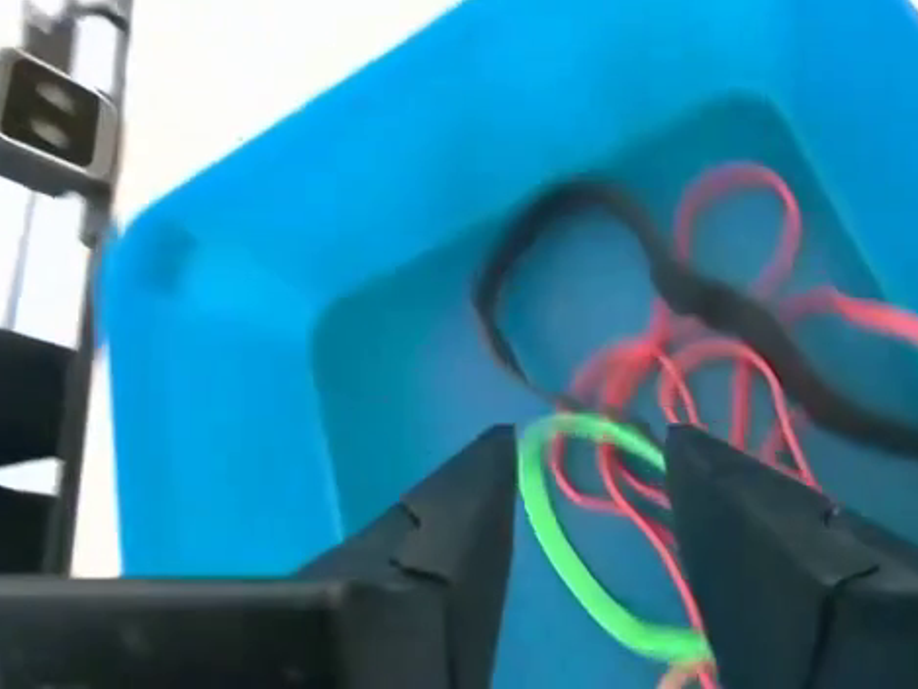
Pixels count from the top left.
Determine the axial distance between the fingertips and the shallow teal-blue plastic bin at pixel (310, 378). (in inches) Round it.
4 in

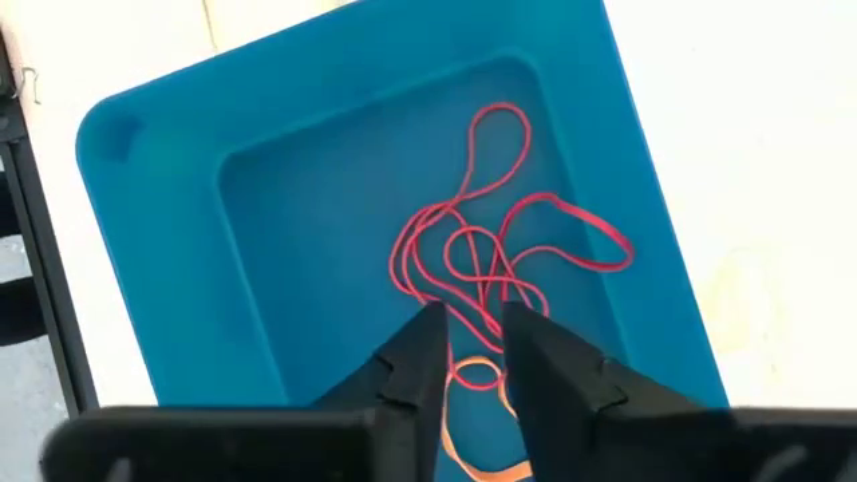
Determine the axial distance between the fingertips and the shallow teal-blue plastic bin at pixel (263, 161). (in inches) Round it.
5 in

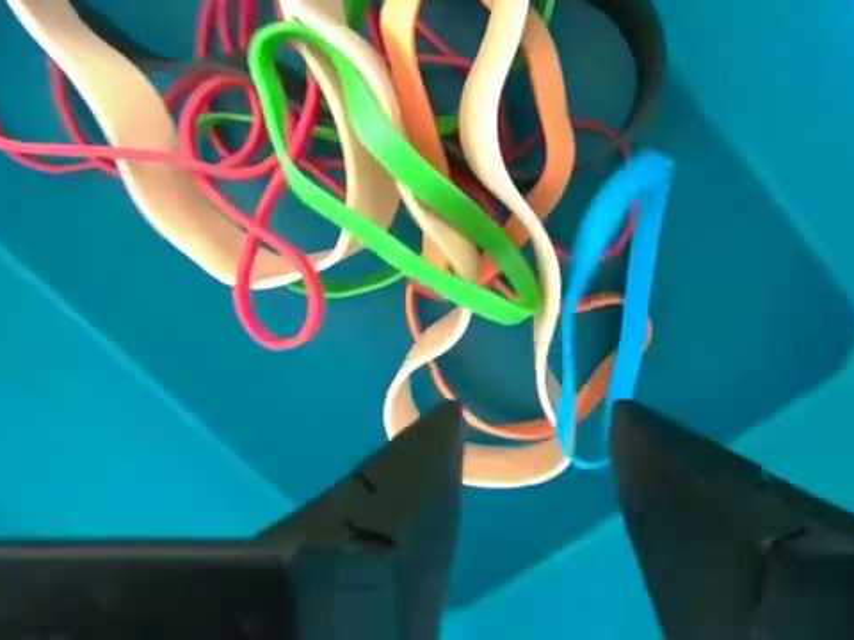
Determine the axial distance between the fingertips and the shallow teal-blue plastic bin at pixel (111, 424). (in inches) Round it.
2 in

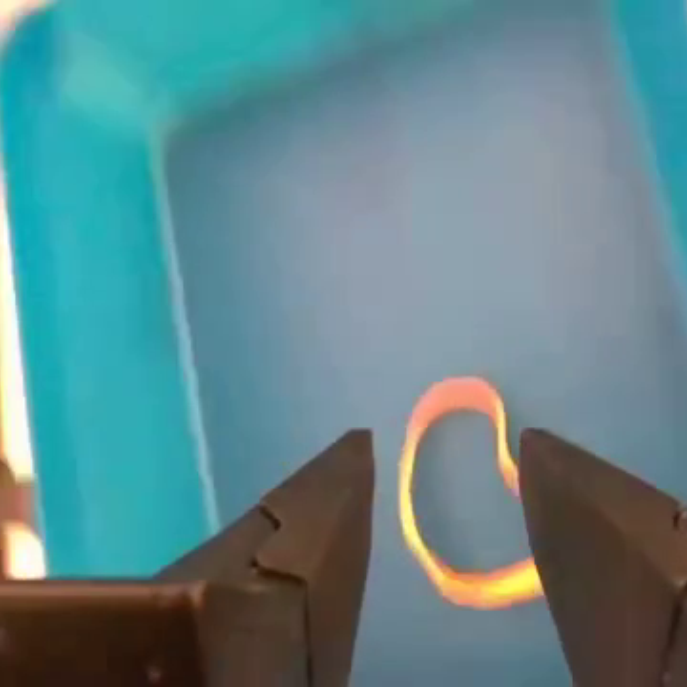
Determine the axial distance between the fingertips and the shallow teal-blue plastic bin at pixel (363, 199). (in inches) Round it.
5 in

